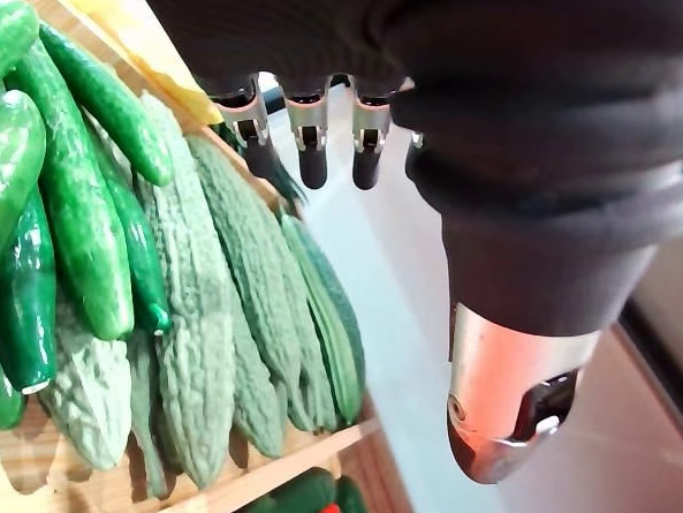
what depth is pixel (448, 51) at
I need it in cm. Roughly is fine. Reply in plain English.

Estimated at 5 centimeters.

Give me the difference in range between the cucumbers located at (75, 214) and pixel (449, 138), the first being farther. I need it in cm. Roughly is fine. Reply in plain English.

Around 12 centimeters, I think.

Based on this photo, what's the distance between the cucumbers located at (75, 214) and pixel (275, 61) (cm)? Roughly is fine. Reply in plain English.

16 centimeters

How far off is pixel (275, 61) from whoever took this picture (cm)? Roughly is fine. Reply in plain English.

Maybe 8 centimeters.

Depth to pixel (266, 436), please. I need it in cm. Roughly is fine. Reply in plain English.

Maybe 29 centimeters.

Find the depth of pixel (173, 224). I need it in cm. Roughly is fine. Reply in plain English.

Pixel (173, 224) sits about 27 centimeters away.

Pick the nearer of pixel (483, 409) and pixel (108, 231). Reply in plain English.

Pixel (483, 409), it seems.

